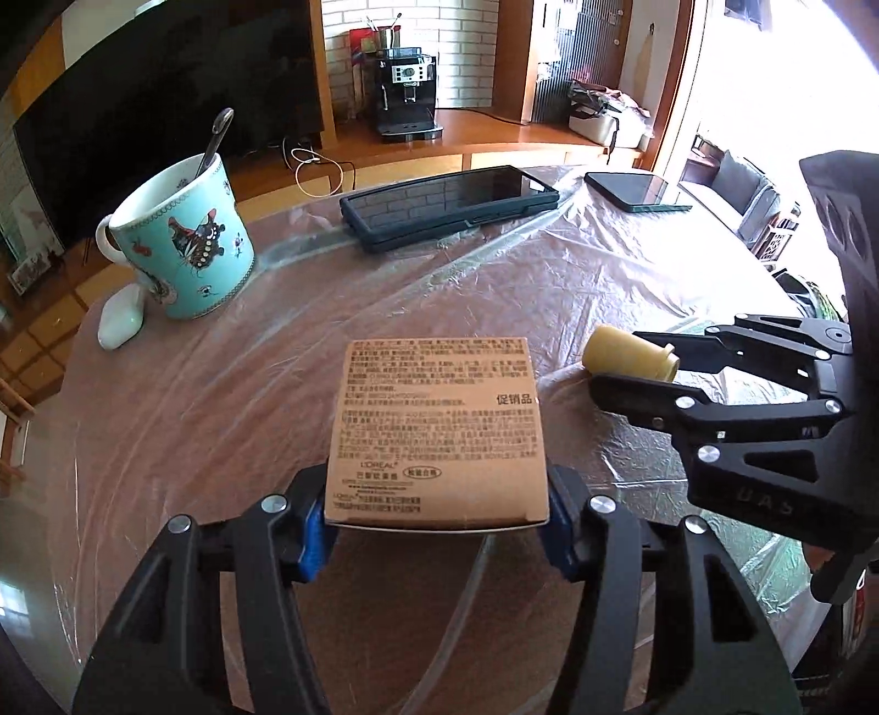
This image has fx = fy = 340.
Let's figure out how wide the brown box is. around 5.6 centimeters
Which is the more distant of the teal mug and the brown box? the teal mug
